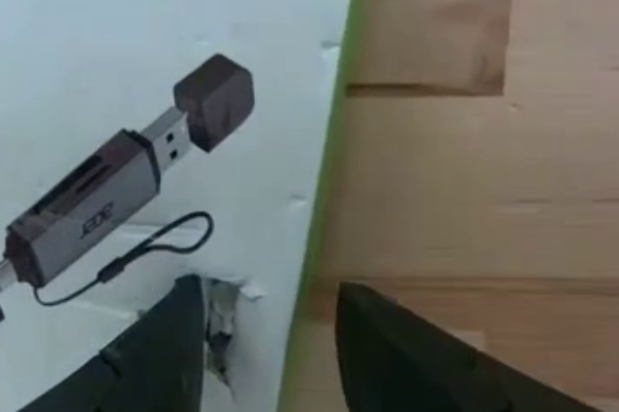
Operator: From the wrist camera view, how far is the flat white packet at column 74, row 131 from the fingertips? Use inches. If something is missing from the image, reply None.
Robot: 2.0 inches
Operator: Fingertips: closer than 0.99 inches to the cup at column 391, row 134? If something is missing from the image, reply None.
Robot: None
